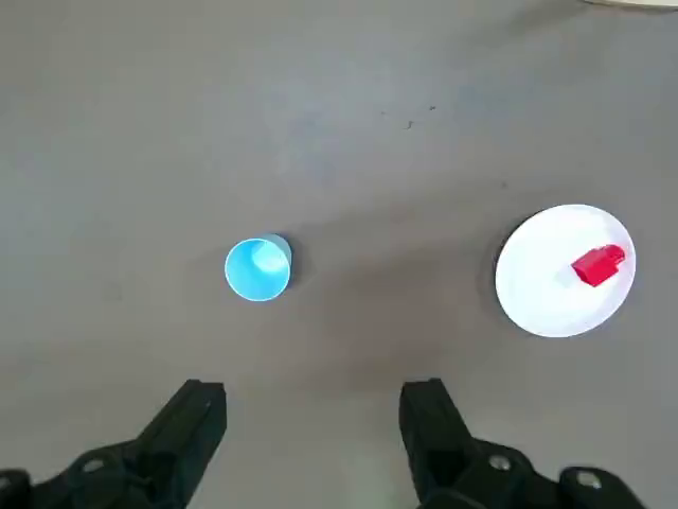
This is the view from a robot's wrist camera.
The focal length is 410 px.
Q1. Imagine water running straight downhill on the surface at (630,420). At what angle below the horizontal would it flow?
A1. 0°

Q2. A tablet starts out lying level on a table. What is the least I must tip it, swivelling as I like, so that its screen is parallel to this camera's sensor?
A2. 14°

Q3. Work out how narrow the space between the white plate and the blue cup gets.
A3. 26.9 centimetres

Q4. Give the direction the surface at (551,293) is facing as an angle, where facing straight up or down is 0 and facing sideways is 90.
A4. 3°

